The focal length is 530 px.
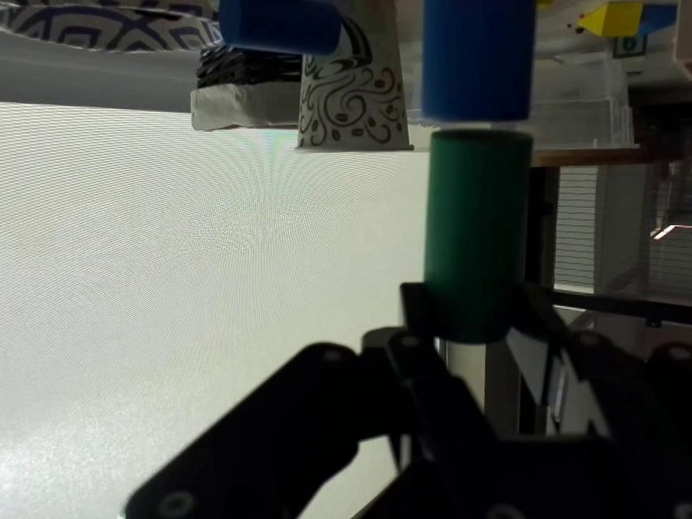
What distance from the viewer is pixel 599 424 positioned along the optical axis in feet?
0.296

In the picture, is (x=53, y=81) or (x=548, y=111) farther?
(x=548, y=111)

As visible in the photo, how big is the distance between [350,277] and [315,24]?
71.9 centimetres

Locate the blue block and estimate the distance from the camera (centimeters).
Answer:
(478, 60), 13.1 centimeters

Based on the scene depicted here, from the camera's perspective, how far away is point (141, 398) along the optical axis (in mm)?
717

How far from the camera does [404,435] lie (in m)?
0.107

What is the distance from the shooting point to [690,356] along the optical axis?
113 mm

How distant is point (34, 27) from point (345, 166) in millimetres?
618

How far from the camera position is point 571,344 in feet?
0.403

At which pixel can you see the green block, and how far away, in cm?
(478, 223), 14.1 cm

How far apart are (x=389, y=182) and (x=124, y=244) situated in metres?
0.530

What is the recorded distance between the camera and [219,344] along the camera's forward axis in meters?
0.797

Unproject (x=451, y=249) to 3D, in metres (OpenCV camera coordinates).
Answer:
(0.029, -0.003, 0.145)

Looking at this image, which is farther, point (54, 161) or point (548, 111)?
point (548, 111)

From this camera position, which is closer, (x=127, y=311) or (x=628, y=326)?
(x=127, y=311)

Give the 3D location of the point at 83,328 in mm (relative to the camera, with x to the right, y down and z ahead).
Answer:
(-315, 83, 653)

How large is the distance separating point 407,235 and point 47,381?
2.297ft

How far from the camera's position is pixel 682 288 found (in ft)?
4.160

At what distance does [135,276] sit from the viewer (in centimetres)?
68.9
